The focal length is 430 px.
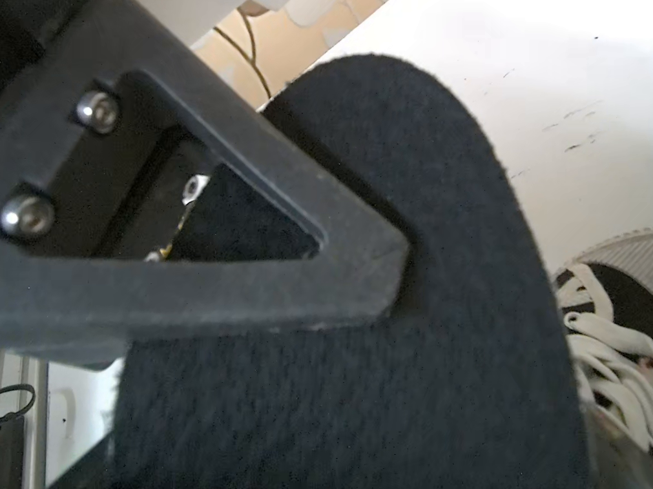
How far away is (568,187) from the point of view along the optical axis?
0.27m

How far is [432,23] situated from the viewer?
0.43 m

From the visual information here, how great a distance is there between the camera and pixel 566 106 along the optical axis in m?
0.30

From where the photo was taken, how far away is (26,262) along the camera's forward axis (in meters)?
0.07

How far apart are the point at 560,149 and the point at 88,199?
0.957 feet

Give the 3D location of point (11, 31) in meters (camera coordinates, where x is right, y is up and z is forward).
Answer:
(-0.055, 0.035, 0.076)

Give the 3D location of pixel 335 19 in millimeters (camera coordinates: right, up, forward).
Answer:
(15, 296, 580)

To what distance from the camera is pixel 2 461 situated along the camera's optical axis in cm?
39.0

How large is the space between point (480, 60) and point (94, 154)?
0.37 meters

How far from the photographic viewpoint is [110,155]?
84 mm

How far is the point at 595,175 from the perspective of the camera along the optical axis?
264 mm

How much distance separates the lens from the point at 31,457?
390mm

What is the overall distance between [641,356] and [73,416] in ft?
1.37

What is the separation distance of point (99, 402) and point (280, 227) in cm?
38.3

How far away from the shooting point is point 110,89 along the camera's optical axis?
79 millimetres

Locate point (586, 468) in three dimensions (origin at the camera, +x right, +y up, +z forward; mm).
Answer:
(37, -29, 63)

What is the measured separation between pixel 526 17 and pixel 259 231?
0.40 m

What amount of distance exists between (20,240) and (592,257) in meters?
0.23
